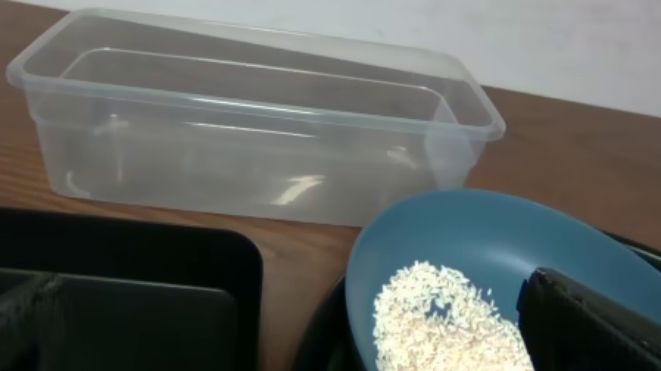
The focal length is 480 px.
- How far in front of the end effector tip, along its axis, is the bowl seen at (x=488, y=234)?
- approximately 18.8cm
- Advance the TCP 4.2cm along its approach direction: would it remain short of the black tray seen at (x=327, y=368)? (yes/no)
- yes
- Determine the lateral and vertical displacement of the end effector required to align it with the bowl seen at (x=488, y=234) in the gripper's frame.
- 13.0cm right, then 13.6cm down
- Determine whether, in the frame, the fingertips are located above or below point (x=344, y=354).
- above
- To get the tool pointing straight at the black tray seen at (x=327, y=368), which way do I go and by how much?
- 1.7cm right, then 15.2cm down
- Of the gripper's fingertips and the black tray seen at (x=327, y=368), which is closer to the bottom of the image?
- the black tray seen at (x=327, y=368)
